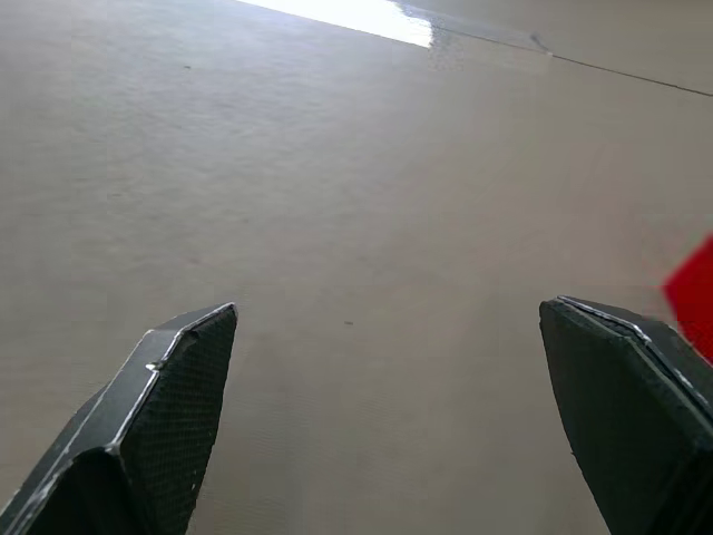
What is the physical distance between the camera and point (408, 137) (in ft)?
0.581

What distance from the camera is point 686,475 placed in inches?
2.24

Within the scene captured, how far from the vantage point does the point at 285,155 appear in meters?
0.165

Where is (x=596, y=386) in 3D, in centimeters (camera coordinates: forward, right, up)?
(7.5, 4.3, -2.0)

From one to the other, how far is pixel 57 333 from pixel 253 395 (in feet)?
0.175

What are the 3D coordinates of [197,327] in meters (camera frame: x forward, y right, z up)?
(0.081, -0.028, -0.010)

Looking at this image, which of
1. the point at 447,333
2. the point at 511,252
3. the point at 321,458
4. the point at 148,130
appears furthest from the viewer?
the point at 148,130

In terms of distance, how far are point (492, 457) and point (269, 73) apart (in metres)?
0.189

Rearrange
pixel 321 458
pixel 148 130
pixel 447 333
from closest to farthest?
1. pixel 321 458
2. pixel 447 333
3. pixel 148 130

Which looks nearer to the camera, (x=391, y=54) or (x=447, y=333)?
(x=447, y=333)

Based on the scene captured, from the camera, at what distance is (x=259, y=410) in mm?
100

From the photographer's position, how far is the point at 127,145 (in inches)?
6.42

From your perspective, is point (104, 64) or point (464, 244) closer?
point (464, 244)

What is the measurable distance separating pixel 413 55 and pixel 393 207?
0.415ft

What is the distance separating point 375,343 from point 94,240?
0.090 metres

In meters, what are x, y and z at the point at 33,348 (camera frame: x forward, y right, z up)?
(0.107, -0.077, -0.019)

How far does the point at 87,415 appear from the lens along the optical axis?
2.38 inches

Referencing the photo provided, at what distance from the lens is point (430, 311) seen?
0.398ft

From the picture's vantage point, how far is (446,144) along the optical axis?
0.575ft

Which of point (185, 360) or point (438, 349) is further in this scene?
point (438, 349)

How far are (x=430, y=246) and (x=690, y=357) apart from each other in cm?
8.0

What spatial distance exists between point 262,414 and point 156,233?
6.9 cm

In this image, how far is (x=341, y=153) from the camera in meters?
0.168
